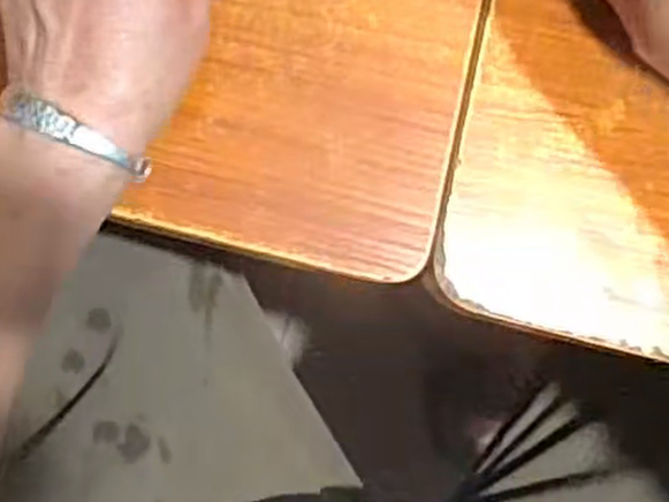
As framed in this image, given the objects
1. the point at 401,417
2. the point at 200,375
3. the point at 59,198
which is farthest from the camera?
the point at 401,417

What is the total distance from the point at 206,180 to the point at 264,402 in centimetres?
16.3

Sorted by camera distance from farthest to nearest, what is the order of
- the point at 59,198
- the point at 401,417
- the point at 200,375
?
the point at 401,417 > the point at 200,375 > the point at 59,198

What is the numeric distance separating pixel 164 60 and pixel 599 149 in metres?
0.179

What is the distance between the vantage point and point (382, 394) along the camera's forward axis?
0.938m

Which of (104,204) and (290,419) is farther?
(290,419)

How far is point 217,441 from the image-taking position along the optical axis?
44.7 cm

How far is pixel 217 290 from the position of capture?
1.555ft

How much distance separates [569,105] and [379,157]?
0.080 meters

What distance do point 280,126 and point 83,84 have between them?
0.308 feet

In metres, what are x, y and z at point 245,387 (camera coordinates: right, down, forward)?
(-0.048, 0.071, 0.470)

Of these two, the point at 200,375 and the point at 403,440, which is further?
the point at 403,440

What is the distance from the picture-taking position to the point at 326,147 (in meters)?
0.359

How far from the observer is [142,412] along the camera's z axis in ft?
1.410

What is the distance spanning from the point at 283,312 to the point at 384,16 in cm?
59.8

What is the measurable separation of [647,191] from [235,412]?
0.733 ft

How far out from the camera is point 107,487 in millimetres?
405

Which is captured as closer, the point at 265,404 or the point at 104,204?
the point at 104,204

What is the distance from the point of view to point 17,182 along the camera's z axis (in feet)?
0.938

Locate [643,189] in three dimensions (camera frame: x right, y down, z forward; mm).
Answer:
(119, -26, 370)

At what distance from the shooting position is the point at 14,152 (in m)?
0.287

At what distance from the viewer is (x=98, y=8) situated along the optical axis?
28.5 cm

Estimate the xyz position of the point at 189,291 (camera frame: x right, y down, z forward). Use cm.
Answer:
(-7.7, 2.1, 46.2)
